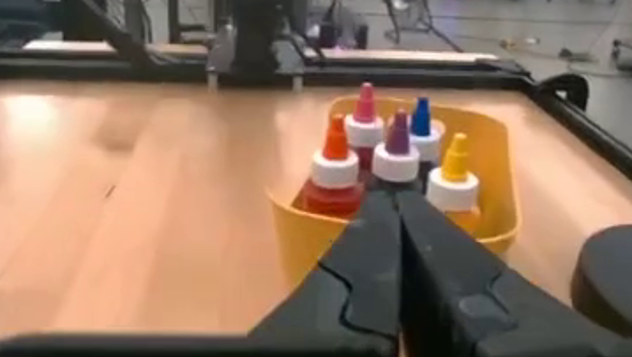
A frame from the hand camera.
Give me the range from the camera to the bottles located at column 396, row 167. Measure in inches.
I'd say 13.3 in.
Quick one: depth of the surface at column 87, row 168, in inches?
Around 20.2 in.
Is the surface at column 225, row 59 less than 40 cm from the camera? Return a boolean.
False
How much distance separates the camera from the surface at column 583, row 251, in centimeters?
Approximately 38.7 cm.
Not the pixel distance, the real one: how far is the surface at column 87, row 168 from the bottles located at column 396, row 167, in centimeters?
30.5 cm or so.
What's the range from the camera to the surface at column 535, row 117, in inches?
Close to 27.3 in.
